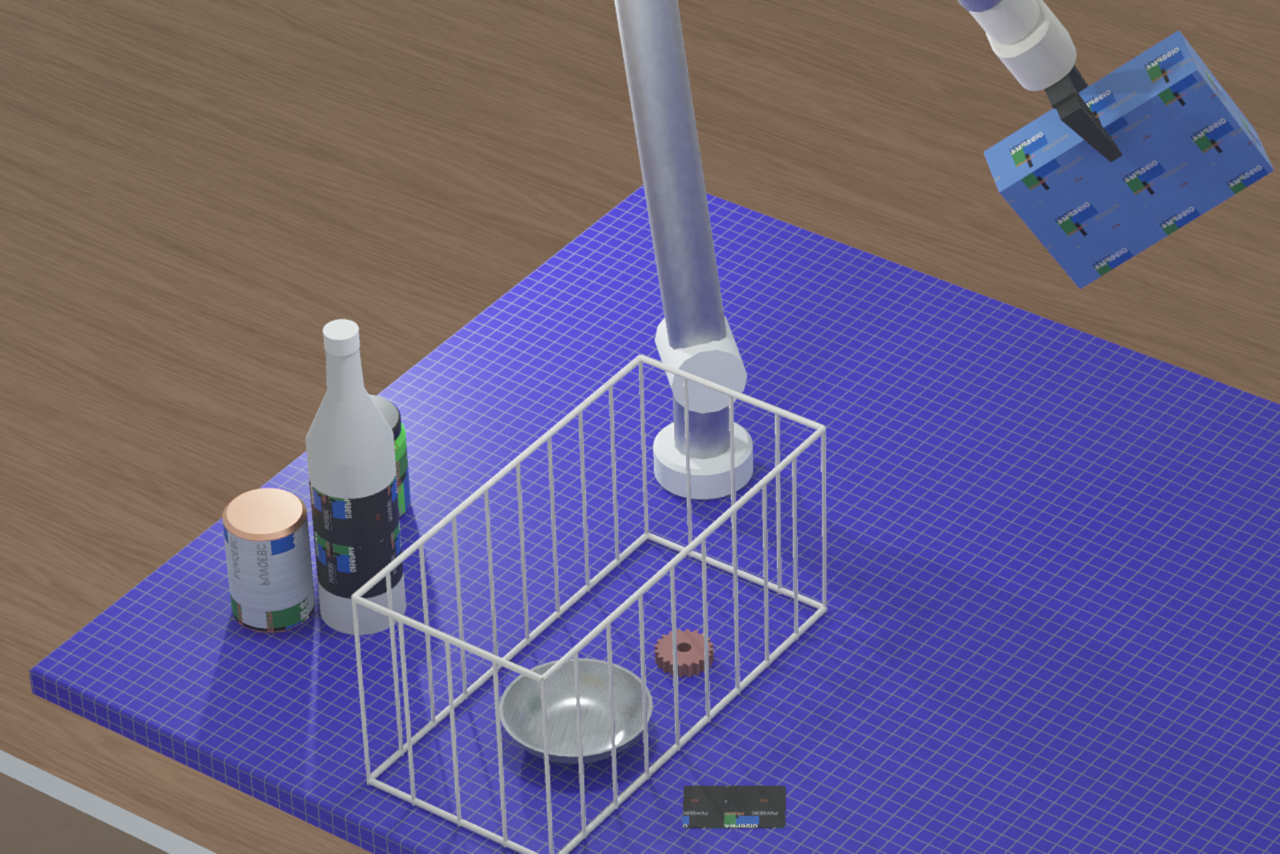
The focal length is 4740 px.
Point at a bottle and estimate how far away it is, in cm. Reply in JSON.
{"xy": [353, 492], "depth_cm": 407.6}
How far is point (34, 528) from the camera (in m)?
5.591
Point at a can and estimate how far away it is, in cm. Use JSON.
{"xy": [269, 560], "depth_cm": 412.1}
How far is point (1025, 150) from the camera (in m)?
4.213
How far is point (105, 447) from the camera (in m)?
5.718
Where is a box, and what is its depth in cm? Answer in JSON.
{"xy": [1153, 173], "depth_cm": 422.1}
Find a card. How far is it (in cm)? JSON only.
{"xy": [734, 806], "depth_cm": 396.7}
